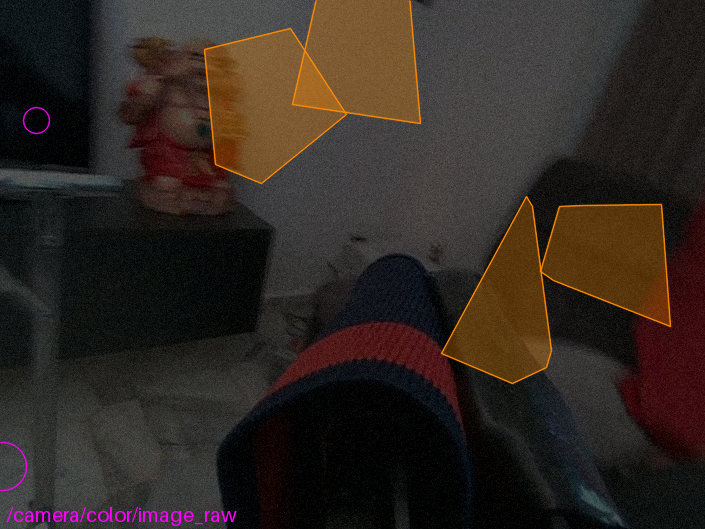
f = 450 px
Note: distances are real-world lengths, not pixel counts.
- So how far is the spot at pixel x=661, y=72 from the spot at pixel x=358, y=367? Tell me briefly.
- Roughly 1.65 m in a straight line.
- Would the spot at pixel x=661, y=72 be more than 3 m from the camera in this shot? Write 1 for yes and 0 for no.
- 0
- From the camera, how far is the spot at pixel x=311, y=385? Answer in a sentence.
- It's roughly 0.07 m from the lens.
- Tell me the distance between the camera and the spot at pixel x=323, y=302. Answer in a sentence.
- The camera is 0.92 m from the spot at pixel x=323, y=302.
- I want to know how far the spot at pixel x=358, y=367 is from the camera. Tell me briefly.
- 0.07 m.
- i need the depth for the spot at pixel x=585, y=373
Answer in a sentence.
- That's 0.84 m.
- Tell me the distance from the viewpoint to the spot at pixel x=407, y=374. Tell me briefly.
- Close to 0.07 m.
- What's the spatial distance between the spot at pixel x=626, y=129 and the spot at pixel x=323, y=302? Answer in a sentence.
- I get 1.14 m.
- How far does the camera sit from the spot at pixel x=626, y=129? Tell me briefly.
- Looks like 1.39 m.
